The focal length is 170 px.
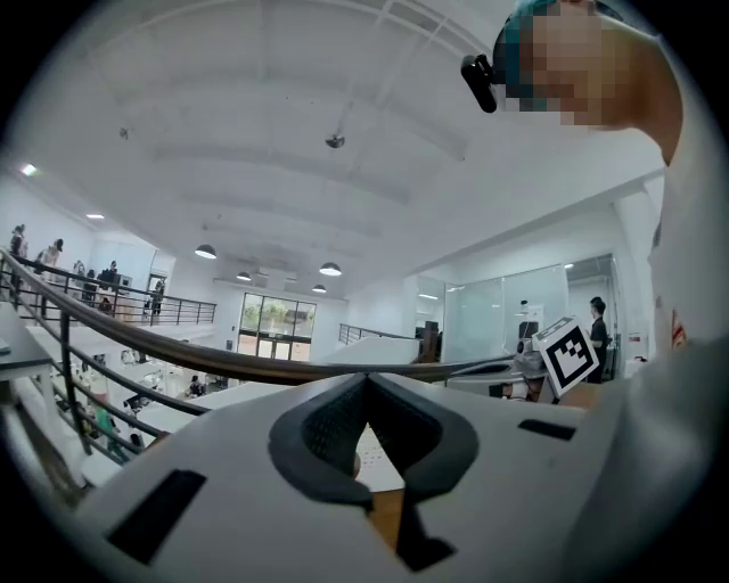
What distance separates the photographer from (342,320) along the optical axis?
6887mm

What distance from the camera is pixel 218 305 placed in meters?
5.560

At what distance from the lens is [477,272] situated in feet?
11.802

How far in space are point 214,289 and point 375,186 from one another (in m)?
6.922

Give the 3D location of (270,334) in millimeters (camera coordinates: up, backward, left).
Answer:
(-1778, -6211, 3700)

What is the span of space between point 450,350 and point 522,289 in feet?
6.910

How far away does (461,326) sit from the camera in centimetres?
388.0

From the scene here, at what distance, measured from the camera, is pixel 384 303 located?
14.266 feet

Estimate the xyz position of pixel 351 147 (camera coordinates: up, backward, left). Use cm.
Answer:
(219.6, -220.6, 19.5)

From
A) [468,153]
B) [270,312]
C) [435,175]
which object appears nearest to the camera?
[468,153]

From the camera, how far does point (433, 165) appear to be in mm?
2328

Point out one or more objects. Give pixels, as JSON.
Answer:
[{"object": "curved railing", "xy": [170, 347]}]

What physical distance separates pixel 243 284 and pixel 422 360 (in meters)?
6.777

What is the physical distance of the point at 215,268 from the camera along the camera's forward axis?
5.428 meters

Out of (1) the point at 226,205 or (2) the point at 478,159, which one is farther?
(1) the point at 226,205

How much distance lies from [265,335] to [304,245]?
12.858ft

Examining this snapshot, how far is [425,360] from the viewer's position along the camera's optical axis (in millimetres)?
2293

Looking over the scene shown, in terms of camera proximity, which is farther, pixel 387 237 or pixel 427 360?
pixel 387 237
